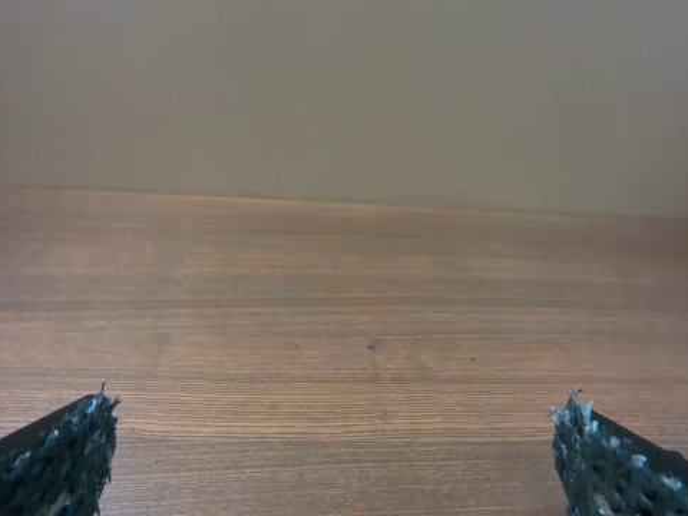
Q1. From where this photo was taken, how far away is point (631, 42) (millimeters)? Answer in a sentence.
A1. In this image, the depth of point (631, 42) is roughly 557 mm.

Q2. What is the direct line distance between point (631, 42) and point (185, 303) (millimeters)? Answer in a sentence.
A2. Point (631, 42) and point (185, 303) are 590 mm apart.

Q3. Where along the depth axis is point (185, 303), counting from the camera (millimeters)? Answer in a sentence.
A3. The depth at point (185, 303) is 408 mm.

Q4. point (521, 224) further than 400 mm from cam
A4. Yes.

